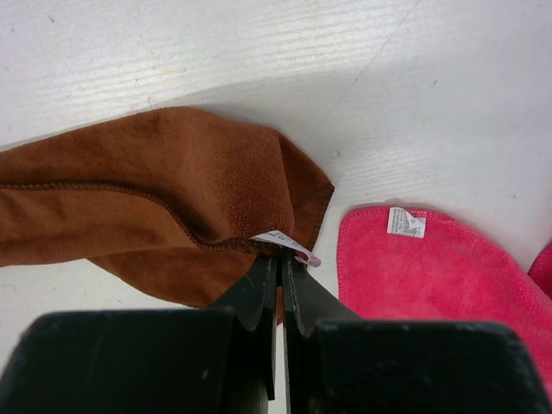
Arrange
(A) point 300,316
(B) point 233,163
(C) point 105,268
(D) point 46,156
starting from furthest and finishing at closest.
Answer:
(C) point 105,268 > (D) point 46,156 > (B) point 233,163 > (A) point 300,316

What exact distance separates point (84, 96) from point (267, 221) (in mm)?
182

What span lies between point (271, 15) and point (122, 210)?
0.164 m

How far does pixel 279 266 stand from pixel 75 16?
218 mm

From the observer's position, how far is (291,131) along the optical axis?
0.232m

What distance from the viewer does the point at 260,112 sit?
23.0cm

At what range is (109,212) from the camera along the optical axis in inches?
9.61

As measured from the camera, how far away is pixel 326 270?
0.270 m

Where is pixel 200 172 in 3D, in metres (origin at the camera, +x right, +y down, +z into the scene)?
(-0.043, -0.021, 0.176)

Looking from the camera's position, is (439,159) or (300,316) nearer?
(300,316)

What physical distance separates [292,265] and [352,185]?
0.138 metres

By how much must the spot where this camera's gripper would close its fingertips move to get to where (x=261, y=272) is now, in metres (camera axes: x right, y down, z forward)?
(-0.005, 0.001, -0.041)

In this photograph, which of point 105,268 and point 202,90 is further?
point 105,268

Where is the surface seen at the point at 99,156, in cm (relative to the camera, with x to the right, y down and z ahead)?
(-12.6, -3.8, 23.1)

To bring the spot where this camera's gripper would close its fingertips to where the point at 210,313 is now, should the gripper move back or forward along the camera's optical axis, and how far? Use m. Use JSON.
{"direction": "back", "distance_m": 0.114}

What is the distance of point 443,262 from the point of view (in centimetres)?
25.1

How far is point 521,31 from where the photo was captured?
19.7 cm

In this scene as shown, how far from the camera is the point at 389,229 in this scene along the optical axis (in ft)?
0.795

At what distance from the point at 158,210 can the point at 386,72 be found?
0.177 m

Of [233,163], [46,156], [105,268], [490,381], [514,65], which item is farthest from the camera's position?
[105,268]

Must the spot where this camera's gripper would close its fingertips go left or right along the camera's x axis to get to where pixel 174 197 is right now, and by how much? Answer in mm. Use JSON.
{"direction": "left", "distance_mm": 73}

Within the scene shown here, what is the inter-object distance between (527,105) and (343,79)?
0.117 meters

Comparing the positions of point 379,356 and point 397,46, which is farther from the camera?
point 397,46

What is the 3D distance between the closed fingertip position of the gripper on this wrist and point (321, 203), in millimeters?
103

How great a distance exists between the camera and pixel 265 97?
8.88 inches

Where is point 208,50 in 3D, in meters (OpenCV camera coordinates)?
(-0.048, -0.105, 0.218)

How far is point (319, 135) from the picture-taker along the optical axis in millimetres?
231
